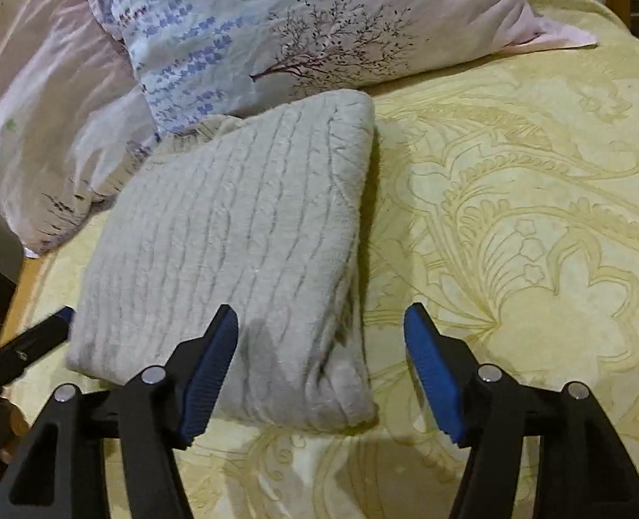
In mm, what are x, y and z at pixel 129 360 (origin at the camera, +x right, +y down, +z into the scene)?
(-109, 61, 158)

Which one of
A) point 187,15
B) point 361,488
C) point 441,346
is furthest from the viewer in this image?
point 187,15

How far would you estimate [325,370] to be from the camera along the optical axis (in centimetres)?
12.1

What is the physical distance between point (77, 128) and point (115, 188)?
10.3 centimetres

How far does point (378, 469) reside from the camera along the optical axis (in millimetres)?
119

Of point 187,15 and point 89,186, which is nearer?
point 187,15

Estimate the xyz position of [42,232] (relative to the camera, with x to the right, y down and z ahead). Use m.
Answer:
(-0.502, -0.033, 0.429)

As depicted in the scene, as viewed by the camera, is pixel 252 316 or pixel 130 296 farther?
pixel 130 296

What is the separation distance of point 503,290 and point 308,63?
0.726ft

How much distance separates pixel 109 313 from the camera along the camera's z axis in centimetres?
18.0

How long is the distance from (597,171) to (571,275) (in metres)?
0.07

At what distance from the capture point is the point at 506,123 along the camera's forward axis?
181 millimetres

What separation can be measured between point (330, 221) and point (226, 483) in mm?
151

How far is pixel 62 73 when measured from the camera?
250 millimetres

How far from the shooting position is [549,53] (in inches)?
7.62

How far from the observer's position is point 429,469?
0.11 metres

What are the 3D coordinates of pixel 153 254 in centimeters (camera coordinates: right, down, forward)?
(-10.4, -0.2, 18.6)

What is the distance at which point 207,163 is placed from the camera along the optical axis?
0.21 metres

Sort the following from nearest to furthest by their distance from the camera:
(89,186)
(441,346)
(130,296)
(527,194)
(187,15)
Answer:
(441,346) → (527,194) → (130,296) → (187,15) → (89,186)

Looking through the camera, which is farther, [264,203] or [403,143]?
[403,143]

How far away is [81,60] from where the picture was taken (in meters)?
0.25

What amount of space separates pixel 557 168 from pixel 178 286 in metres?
0.23

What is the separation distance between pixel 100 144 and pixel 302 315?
1.195ft
